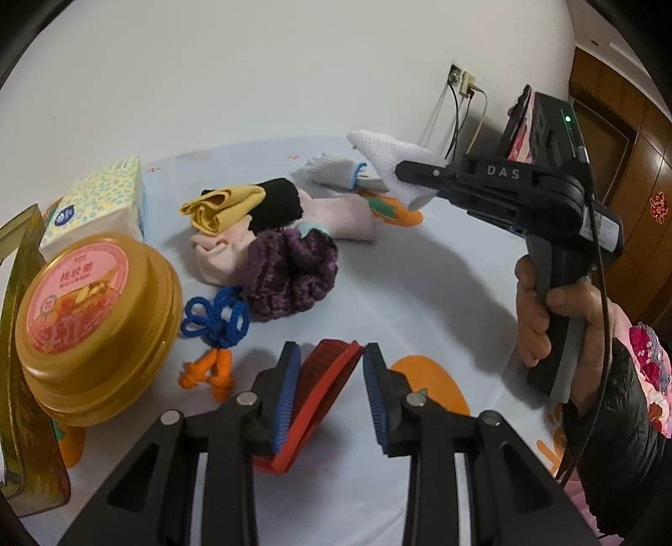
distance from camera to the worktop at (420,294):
20.0 cm
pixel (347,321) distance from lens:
16.9 cm
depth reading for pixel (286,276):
14.5 cm
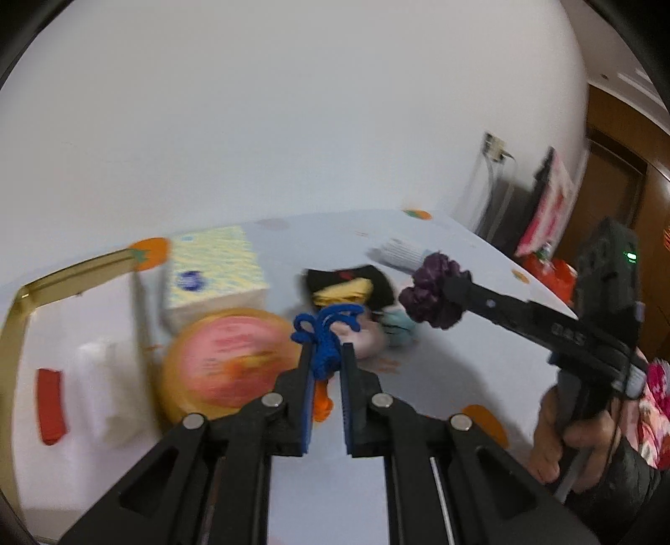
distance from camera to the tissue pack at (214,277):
22.3 cm
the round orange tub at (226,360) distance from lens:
15.7 cm
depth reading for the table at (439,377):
23.4 cm
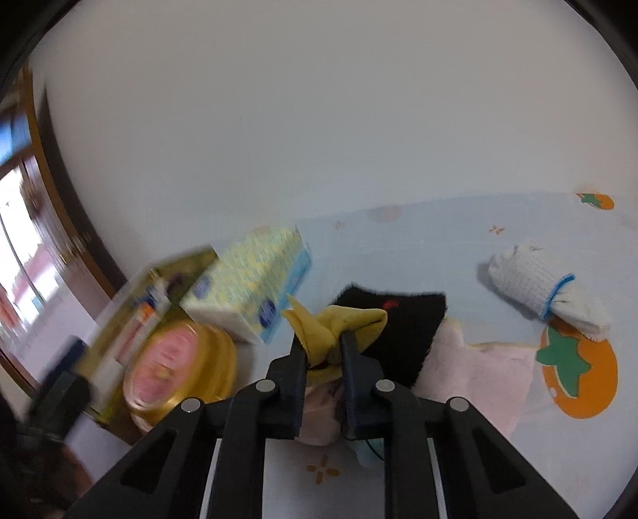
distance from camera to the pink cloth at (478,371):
11.6 cm
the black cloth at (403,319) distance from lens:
16.0 cm
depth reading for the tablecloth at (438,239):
26.0 cm
